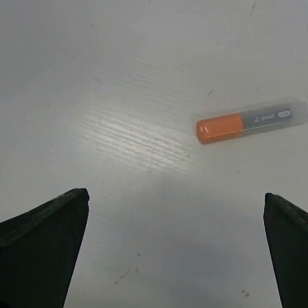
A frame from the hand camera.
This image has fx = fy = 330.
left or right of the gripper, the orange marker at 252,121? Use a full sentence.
Aligning the TCP with the orange marker at 252,121 requires a shift to the right.

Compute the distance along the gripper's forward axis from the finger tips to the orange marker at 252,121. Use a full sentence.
The axial distance from the jaws to the orange marker at 252,121 is 160 millimeters.

